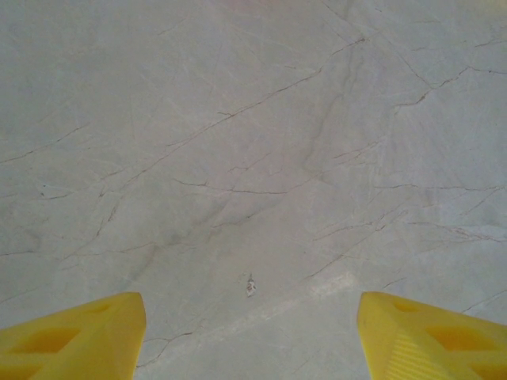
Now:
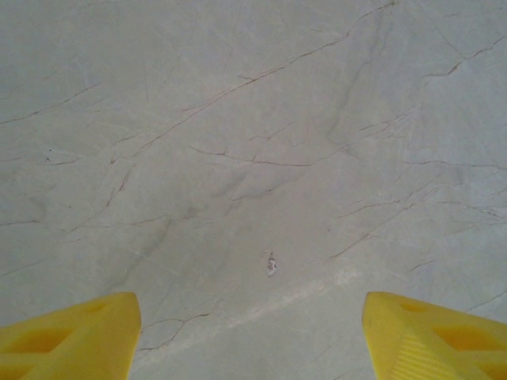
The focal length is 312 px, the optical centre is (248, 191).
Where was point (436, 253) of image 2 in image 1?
[408, 271]
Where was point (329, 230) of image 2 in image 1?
[304, 252]
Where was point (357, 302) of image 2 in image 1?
[332, 319]
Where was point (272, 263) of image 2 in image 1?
[251, 284]
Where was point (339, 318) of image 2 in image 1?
[315, 334]
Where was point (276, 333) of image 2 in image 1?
[256, 349]
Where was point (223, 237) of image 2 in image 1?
[205, 261]
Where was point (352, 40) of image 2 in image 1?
[324, 75]
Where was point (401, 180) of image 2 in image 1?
[373, 203]
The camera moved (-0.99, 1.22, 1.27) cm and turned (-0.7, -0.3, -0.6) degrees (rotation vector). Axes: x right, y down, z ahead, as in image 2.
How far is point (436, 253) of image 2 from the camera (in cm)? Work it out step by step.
Match in image 1: (408, 271)
Lens distortion: small
Corrected for the turn = (408, 271) rotated by (0.7, 0.3, 0.6) degrees = (409, 269)
Disparity in x = 409 - 436 = -27 px
Pixels from centre = 409 - 248 = 161 px
Depth = (focal length * move right - pixels from centre * move ahead) / disparity = (312 * (-0.99) - 161 * 1.27) / (-27) = (-308.88 - 204.47) / (-27) = -513.35 / (-27) = 19.0 cm
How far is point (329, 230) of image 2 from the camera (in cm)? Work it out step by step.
Match in image 1: (304, 252)
Lens distortion: small
Corrected for the turn = (304, 252) rotated by (0.7, 0.3, 0.6) degrees = (305, 249)
Disparity in x = 305 - 329 = -24 px
Pixels from centre = 305 - 248 = 57 px
Depth = (focal length * move right - pixels from centre * move ahead) / disparity = (312 * (-0.99) - 57 * 1.27) / (-24) = (-308.88 - 72.39) / (-24) = -381.27 / (-24) = 15.9 cm
